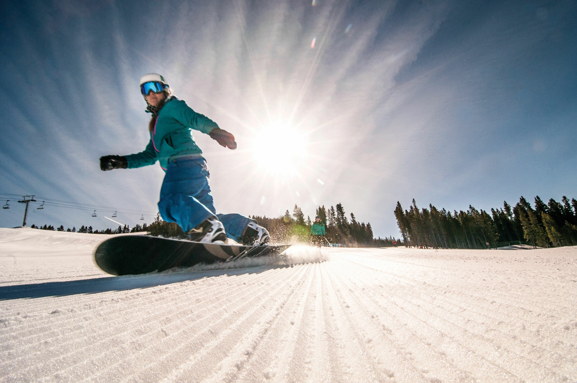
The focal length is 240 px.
Find which of the snowboard at 168,254 and the blue snow pants at 194,197 lies farther from the camera. blue snow pants
Find the distance between the teal jacket at 172,135 and the camera. In meters, please. Number only. 1.73
Wider than 0.2 m? I mean the blue snow pants at 194,197. Answer yes or no. yes
